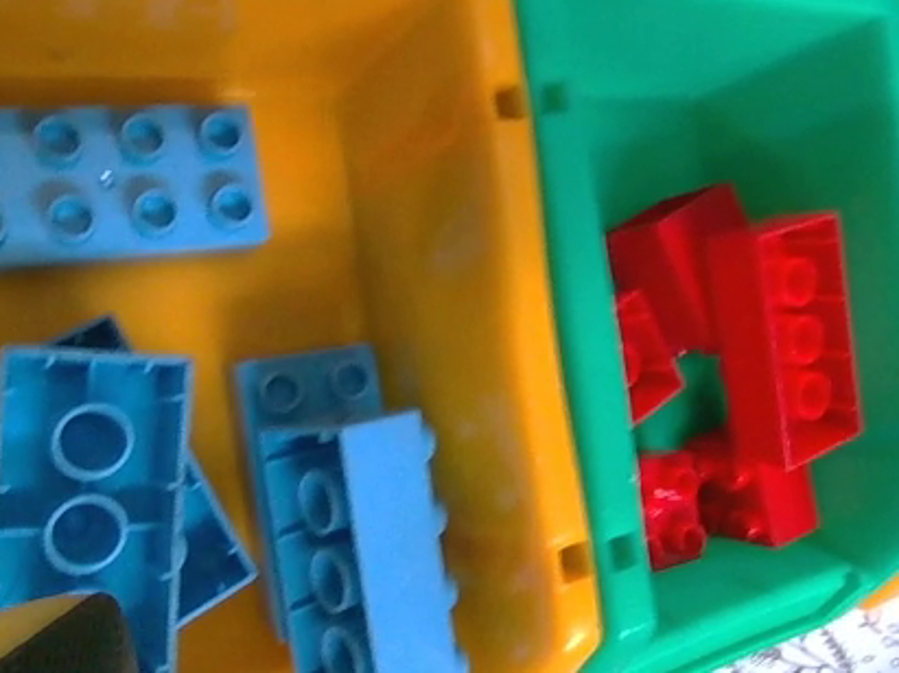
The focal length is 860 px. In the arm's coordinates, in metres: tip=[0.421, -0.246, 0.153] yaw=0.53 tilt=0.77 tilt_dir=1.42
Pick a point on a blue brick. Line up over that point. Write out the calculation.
Blue brick: pixel (219, 569)
Where the gripper would land: (298, 538)
Gap right in the image ~ -0.013 m
Gap up in the image ~ -0.006 m
Image right, in the arm's axes = (cos(yaw), sin(yaw)) = (cos(0.53), sin(0.53)) = (0.863, 0.506)
Image up, in the arm's axes = (-sin(yaw), cos(yaw)) = (-0.506, 0.863)
Move = gap right * image right + gap up * image up = -0.013 * (0.863, 0.506) + (-0.006) * (-0.506, 0.863) = (-0.008, -0.012) m
Goal = tip + move = (0.421, -0.246) + (-0.008, -0.012) = (0.413, -0.258) m
Distance to move = sqrt((-0.008)**2 + (-0.012)**2) = 0.014 m
Lined up before moving (within 0.02 m)? 0.014 < 0.02, so yes
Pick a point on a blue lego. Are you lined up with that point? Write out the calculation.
Blue lego: pixel (60, 186)
Where the gripper would land: (298, 538)
Gap right in the image ~ -0.046 m
Gap up in the image ~ 0.072 m
Image right, in the arm's axes = (cos(yaw), sin(yaw)) = (cos(0.53), sin(0.53)) = (0.863, 0.506)
Image up, in the arm's axes = (-sin(yaw), cos(yaw)) = (-0.506, 0.863)
Move = gap right * image right + gap up * image up = -0.046 * (0.863, 0.506) + 0.072 * (-0.506, 0.863) = (-0.076, 0.039) m
Goal = tip + move = (0.421, -0.246) + (-0.076, 0.039) = (0.345, -0.207) m
Distance to move = sqrt((-0.076)**2 + 0.039**2) = 0.085 m
Lined up (within 0.02 m)? 0.085 >= 0.02, so no
